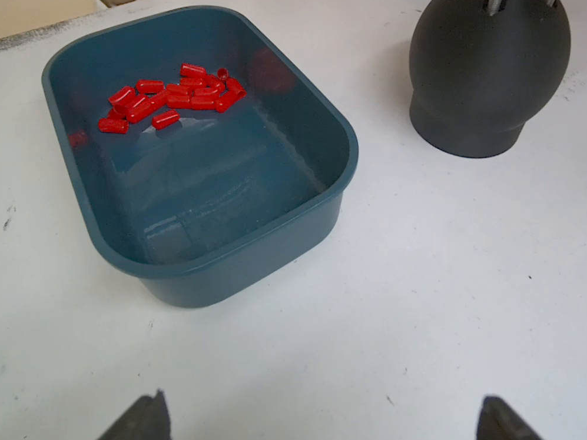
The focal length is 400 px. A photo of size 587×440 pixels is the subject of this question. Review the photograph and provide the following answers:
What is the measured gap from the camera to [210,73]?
0.385m

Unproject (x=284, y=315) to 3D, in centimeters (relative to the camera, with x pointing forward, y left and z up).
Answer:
(25.5, 0.4, -5.6)

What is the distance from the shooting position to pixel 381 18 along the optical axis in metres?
0.454

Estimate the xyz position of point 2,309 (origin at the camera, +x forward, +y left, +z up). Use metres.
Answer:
(0.271, 0.185, -0.052)

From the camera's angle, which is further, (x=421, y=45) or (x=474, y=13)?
(x=421, y=45)

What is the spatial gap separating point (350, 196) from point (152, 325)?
0.529 feet

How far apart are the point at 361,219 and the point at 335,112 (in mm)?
78

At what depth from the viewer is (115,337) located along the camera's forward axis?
0.834 feet

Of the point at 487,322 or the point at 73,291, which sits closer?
the point at 487,322

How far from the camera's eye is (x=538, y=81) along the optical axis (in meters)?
0.265

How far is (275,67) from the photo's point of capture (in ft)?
1.023

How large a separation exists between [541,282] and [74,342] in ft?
0.983

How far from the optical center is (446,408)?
0.218 meters

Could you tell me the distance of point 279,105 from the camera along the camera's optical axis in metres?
0.329

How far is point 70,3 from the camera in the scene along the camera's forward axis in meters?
0.484

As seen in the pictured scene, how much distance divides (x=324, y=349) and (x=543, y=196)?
20.6 cm

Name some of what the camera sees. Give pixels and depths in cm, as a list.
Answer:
- white bench (430, 300): 25.3 cm
- blue tray (247, 263): 23.5 cm

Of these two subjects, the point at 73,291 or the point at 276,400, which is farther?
the point at 73,291
